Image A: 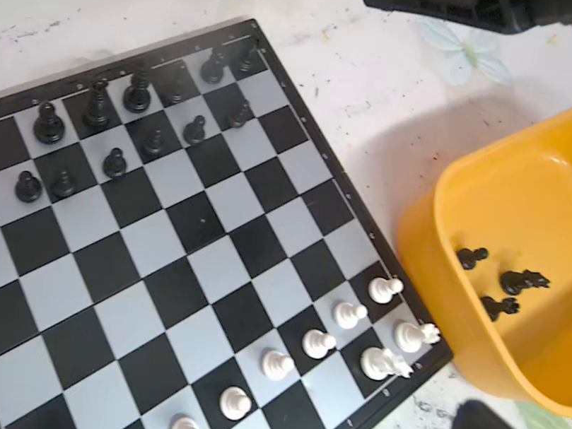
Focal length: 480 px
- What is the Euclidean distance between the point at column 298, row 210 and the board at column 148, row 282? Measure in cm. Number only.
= 11.7
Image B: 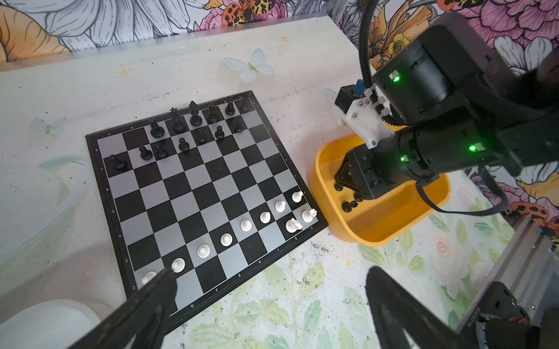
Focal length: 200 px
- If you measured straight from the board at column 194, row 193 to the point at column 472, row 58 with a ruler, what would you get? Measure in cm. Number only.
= 32.8
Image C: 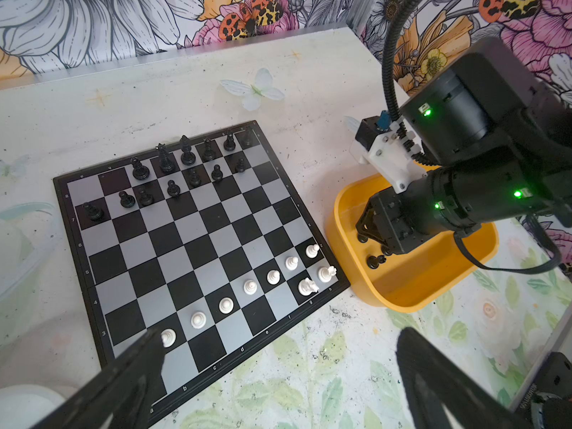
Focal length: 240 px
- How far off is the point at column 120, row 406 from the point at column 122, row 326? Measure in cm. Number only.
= 23.3
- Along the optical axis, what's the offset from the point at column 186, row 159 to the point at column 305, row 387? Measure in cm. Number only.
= -4.7
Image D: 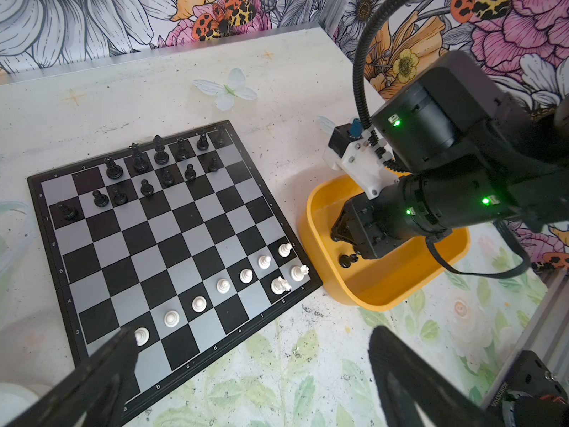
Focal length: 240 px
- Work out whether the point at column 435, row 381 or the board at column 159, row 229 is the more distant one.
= board at column 159, row 229
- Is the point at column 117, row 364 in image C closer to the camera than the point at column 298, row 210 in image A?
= Yes.
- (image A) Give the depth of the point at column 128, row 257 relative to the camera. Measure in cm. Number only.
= 29.4
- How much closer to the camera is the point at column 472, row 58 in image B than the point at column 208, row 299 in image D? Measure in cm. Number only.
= 13.4
